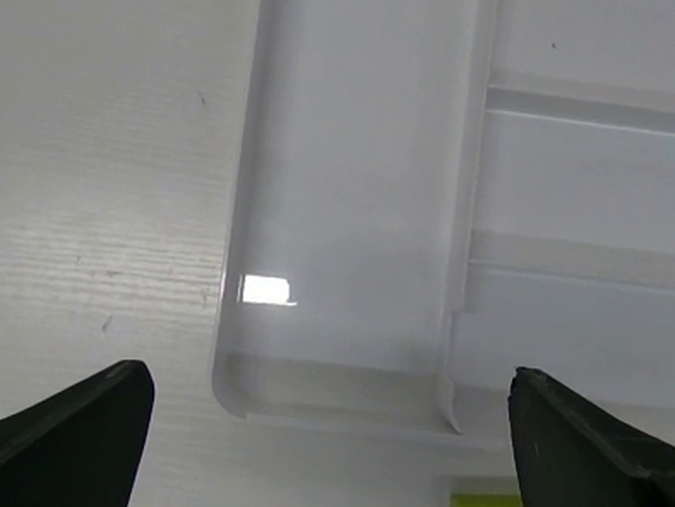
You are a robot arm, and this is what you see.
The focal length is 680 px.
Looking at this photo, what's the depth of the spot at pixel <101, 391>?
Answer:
I'd say 12.2cm.
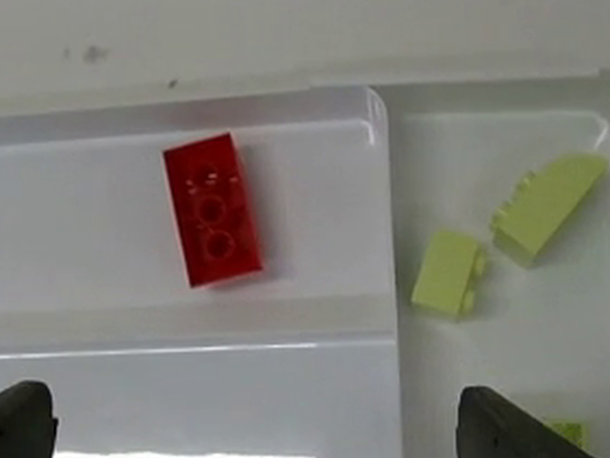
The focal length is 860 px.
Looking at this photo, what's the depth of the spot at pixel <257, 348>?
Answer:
I'd say 37.2cm.
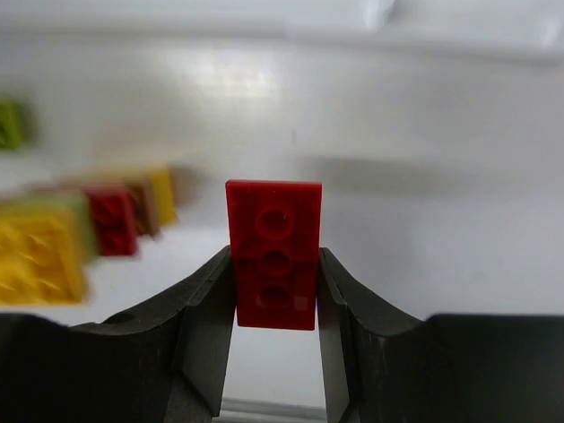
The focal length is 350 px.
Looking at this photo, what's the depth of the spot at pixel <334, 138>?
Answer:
I'd say 19.7cm.
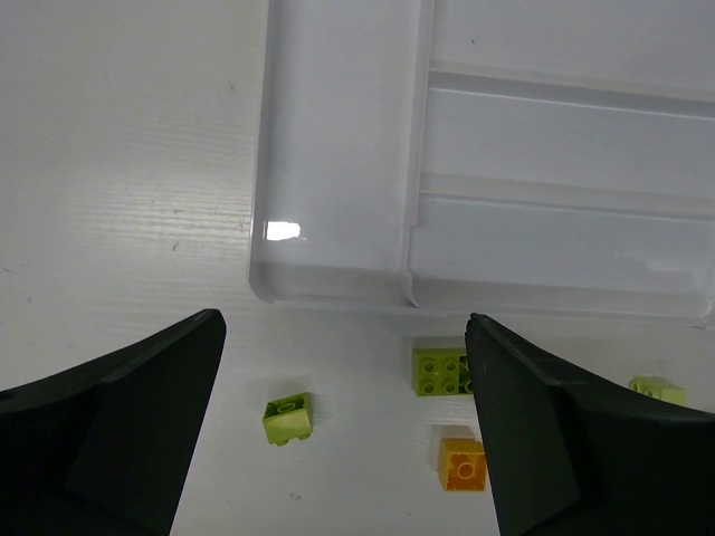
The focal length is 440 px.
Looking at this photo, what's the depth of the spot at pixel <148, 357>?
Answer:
I'd say 10.0cm.
